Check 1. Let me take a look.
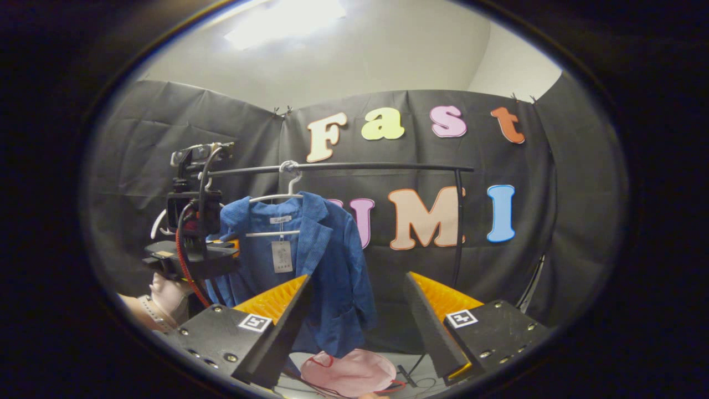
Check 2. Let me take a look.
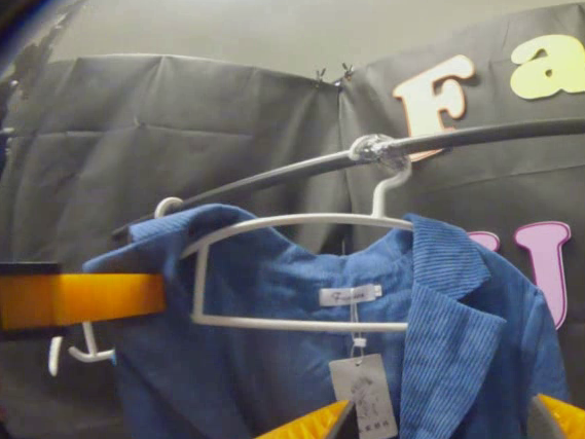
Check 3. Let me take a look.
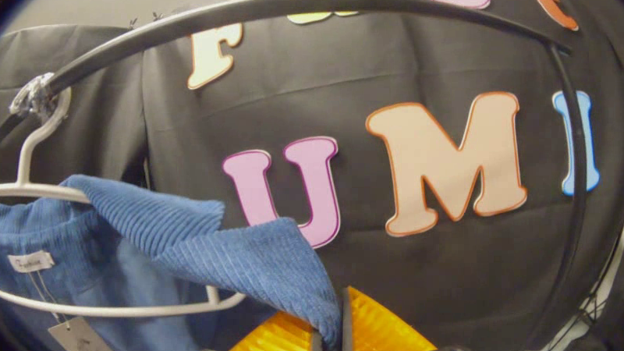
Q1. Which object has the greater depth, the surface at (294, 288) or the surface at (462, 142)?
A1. Of the surface at (294, 288) and the surface at (462, 142), the more remote from the camera is the surface at (462, 142).

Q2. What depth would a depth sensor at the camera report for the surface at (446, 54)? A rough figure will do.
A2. Measured from the camera, the surface at (446, 54) is 47cm away.

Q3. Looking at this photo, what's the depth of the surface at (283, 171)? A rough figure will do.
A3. The z-distance from the camera to the surface at (283, 171) is 60cm.

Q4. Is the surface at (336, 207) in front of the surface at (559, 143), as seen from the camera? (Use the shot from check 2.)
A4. No.

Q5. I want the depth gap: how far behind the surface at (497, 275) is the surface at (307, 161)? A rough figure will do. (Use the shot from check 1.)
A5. Along the viewing axis, the surface at (307, 161) lies beyond the surface at (497, 275) by 41cm.

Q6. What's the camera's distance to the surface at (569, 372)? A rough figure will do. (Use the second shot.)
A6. The range from the camera to the surface at (569, 372) is 44cm.

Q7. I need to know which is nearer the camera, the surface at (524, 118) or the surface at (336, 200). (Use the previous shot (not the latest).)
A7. For the surface at (524, 118) versus the surface at (336, 200), closer to the camera is the surface at (524, 118).

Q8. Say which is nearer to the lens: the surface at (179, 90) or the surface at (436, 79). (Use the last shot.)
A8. From the camera's viewpoint, the closer of the surface at (179, 90) and the surface at (436, 79) is the surface at (436, 79).

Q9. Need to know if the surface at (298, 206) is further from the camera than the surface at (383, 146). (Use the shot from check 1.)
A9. No.

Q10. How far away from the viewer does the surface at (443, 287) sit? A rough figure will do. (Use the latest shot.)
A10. Measured from the camera, the surface at (443, 287) is 52cm away.

